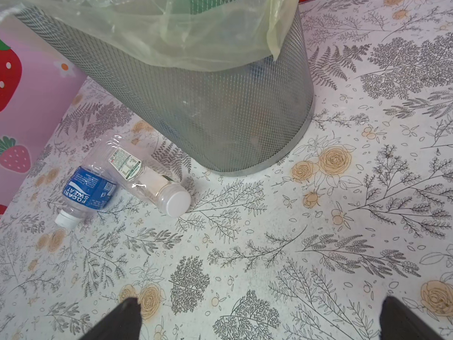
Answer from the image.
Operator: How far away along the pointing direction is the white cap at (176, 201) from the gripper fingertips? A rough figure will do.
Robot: around 22 cm
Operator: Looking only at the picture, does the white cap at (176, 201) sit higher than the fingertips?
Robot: yes
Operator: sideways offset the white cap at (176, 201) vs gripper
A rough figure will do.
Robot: 11 cm left
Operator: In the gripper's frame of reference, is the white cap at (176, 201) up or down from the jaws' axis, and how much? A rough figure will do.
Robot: 9 cm down
